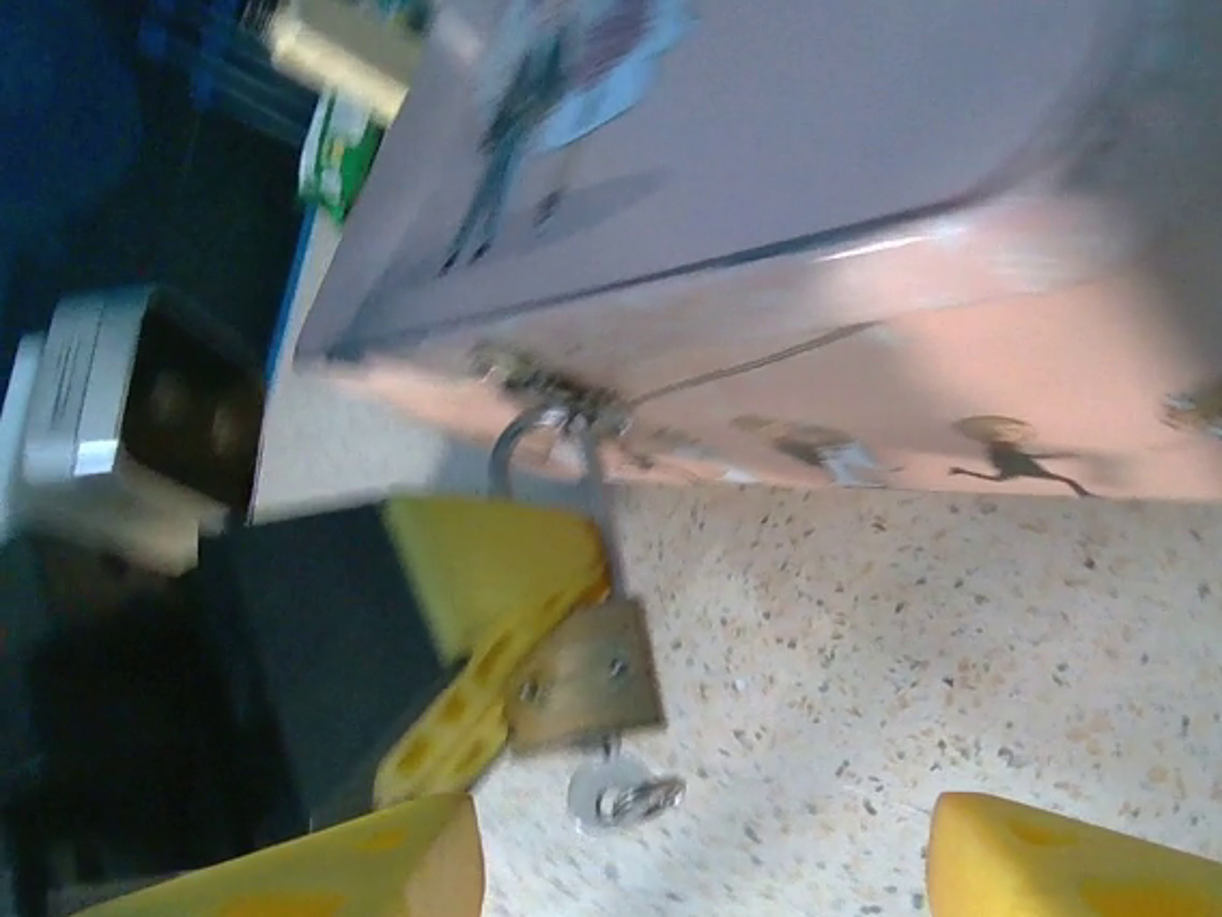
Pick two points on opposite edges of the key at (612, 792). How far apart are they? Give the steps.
Actual span ≈ 1.6 cm
Opposite edges: (578, 771), (650, 817)
Span in pixels = √((650 - 578)² + (817 - 771)²) = 85 px
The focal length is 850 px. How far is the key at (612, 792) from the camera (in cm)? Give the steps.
Distance from the camera = focal length × actual span / span in pixels = 850 × 1.6 / 85 = 16.0 cm
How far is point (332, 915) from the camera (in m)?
0.067
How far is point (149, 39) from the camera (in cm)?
64.9
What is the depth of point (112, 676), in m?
0.141
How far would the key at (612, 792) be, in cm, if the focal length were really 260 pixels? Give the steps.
Distance from the camera = focal length × actual span / span in pixels = 260 × 1.6 / 85 = 4.9 cm
